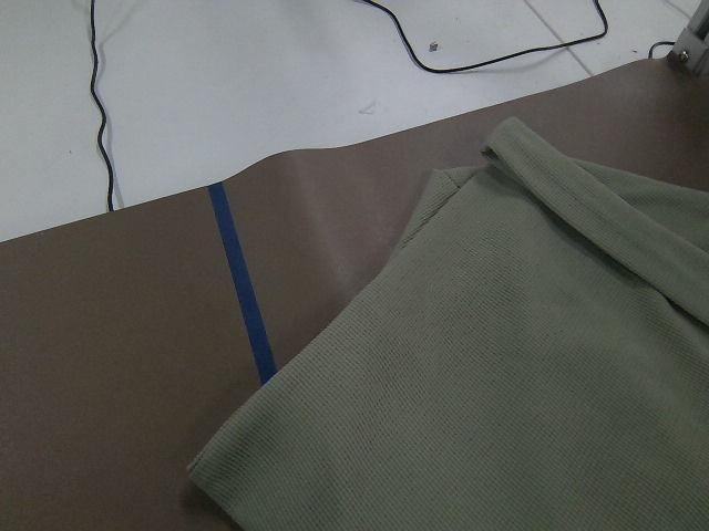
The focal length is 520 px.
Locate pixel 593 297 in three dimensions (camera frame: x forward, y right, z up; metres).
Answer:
(0.305, 0.141, -0.017)

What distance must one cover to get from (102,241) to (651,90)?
0.411m

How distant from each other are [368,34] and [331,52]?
52mm

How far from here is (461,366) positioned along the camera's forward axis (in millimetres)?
285

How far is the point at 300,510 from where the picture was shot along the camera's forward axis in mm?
250

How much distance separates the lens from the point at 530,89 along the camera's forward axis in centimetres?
54.9

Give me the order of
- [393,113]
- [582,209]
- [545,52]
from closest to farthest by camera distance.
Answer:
[582,209]
[393,113]
[545,52]

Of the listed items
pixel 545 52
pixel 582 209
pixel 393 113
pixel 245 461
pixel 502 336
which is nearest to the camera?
pixel 245 461

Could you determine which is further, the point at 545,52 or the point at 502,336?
the point at 545,52

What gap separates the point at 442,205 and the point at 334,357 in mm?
131

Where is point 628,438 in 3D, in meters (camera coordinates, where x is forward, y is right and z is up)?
(0.263, 0.140, -0.087)

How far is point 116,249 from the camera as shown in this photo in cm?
32.8

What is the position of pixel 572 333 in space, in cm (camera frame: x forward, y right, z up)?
(29.3, 12.3, -3.7)

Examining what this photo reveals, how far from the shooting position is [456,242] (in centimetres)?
32.6

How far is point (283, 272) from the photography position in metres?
0.317

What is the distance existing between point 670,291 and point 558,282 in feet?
0.211

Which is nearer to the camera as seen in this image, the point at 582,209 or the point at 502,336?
the point at 502,336

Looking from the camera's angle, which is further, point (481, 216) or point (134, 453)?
point (481, 216)

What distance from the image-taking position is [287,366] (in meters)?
0.271

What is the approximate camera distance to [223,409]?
0.904 feet

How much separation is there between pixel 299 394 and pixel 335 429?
0.084 feet

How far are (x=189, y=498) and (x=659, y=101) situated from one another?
1.354ft

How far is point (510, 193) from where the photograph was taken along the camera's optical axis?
34.2 cm
